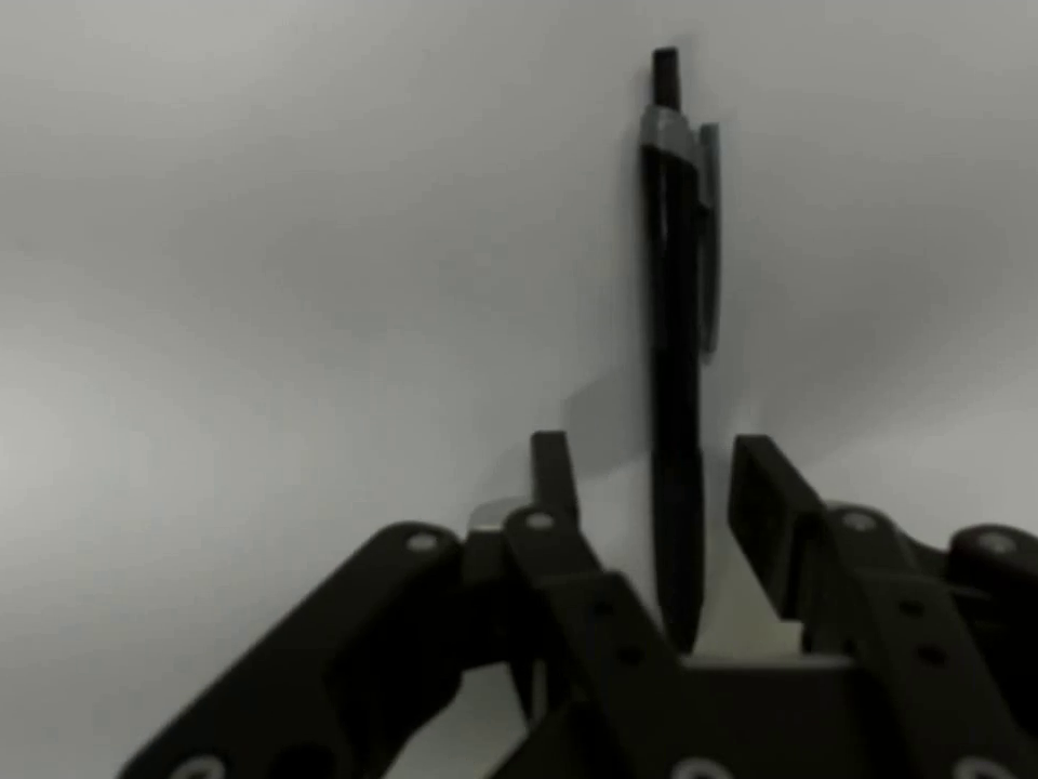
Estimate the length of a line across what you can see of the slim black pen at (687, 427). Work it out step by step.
Actual size ≈ 13.5 cm
Edges: (675, 48), (695, 641)
Size in pixels = √((695 − 675)² + (641 − 48)²) = 593 px
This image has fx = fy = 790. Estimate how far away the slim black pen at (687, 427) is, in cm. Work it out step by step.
Depth = focal length × actual size ÷ size in pixels = 790 × 13.5 ÷ 593 = 18.0 cm
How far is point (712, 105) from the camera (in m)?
0.152
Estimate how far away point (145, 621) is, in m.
0.194
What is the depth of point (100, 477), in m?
0.179
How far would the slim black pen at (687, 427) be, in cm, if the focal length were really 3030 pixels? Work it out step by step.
Depth = focal length × actual size ÷ size in pixels = 3030 × 13.5 ÷ 593 = 69.0 cm
